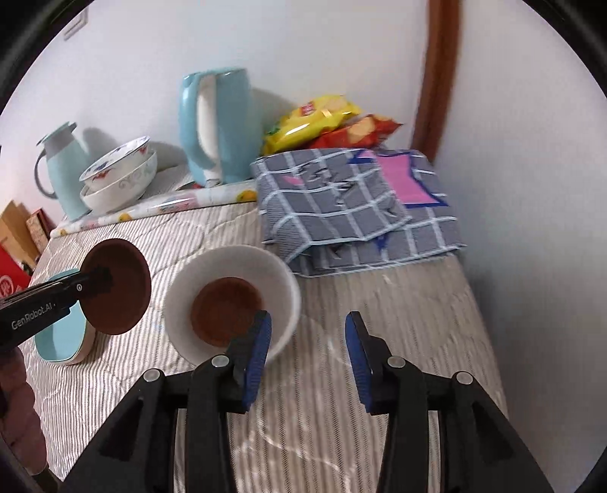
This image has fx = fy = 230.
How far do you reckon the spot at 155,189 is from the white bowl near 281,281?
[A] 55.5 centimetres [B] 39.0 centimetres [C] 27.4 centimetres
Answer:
B
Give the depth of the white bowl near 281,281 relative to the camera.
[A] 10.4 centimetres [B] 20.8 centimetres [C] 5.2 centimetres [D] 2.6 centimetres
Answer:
B
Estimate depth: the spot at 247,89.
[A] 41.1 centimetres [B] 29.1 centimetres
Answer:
B
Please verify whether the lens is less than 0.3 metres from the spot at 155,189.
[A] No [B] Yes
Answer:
A
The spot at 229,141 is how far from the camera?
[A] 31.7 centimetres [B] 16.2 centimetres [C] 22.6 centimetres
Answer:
A
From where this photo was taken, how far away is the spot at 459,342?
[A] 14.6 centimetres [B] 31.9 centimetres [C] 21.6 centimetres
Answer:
C
